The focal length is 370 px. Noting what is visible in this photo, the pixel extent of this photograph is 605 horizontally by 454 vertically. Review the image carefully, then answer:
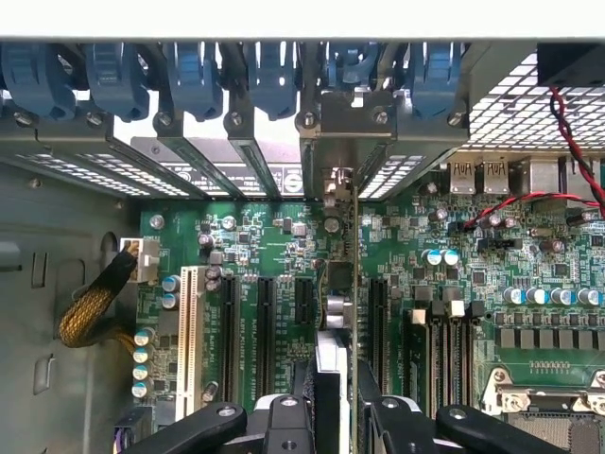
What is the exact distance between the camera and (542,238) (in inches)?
8.22

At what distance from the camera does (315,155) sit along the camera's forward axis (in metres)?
0.12

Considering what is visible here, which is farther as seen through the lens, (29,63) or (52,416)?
(52,416)

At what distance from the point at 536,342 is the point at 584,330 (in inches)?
1.11

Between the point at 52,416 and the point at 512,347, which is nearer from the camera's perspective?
the point at 52,416

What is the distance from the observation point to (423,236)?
21.1 centimetres

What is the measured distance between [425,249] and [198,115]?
15.3 centimetres

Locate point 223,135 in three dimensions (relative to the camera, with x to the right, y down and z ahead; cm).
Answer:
(-2.3, -2.9, 11.1)

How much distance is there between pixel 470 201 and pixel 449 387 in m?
0.10

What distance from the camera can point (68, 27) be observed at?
6.4 cm

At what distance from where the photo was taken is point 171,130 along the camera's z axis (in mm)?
106

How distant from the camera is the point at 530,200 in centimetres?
20.4

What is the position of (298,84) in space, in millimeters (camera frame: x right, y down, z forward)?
(-1, -39, 100)

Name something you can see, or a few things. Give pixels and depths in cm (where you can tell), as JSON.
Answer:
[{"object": "blue clips", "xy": [269, 71], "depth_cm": 9.1}, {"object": "gpu", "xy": [354, 285]}]

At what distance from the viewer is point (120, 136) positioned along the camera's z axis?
110mm

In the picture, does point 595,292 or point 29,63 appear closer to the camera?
point 29,63

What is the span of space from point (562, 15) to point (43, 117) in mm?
121

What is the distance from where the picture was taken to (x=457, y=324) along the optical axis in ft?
0.64
